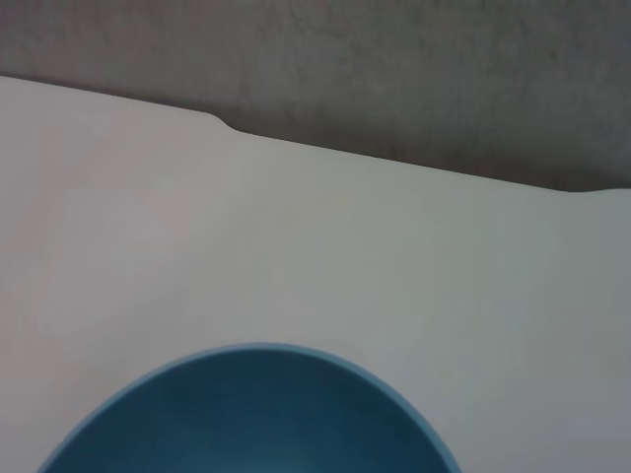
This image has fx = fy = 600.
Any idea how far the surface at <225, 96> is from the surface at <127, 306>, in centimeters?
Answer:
Roughly 30.1 centimeters in a straight line.
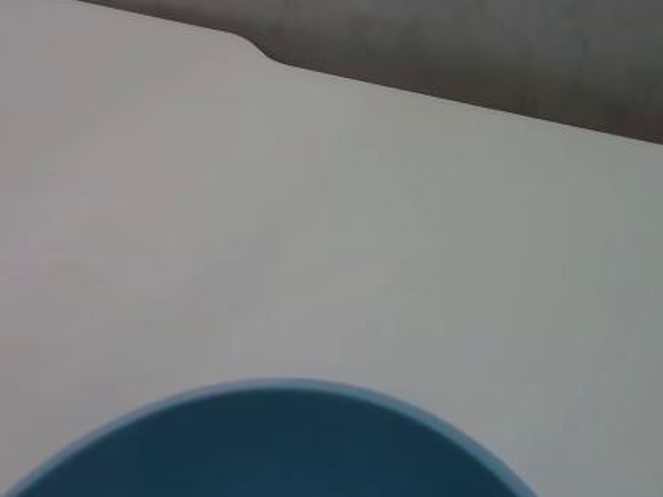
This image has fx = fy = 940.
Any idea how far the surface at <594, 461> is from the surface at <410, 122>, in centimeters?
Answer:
Roughly 24.0 centimeters in a straight line.
